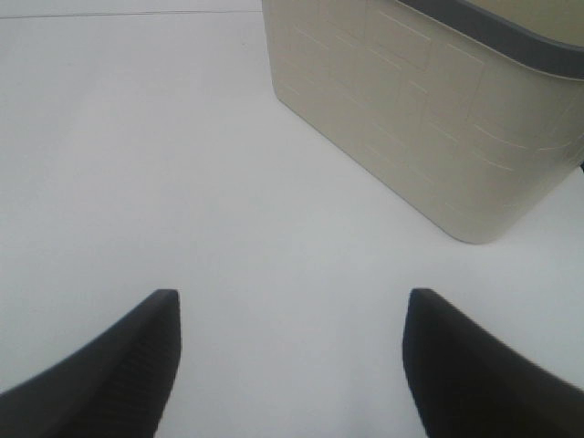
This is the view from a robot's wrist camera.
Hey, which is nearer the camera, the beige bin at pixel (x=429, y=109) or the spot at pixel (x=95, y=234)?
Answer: the beige bin at pixel (x=429, y=109)
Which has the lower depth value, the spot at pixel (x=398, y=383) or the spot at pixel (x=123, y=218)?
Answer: the spot at pixel (x=398, y=383)
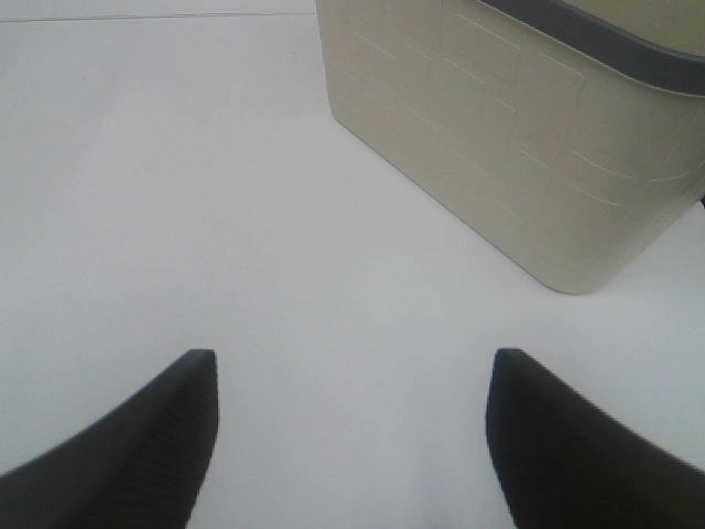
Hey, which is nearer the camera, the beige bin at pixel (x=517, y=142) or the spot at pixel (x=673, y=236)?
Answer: the beige bin at pixel (x=517, y=142)
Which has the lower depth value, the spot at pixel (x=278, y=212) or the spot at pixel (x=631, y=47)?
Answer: the spot at pixel (x=631, y=47)
